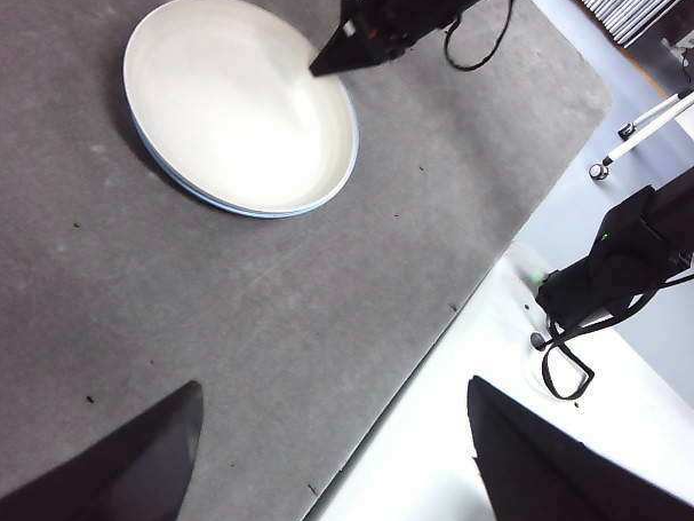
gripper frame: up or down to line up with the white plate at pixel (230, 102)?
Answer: up
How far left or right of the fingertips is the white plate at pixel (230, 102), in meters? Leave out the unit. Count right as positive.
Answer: -0.098
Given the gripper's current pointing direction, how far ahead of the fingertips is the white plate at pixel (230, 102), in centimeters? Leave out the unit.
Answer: 39.5
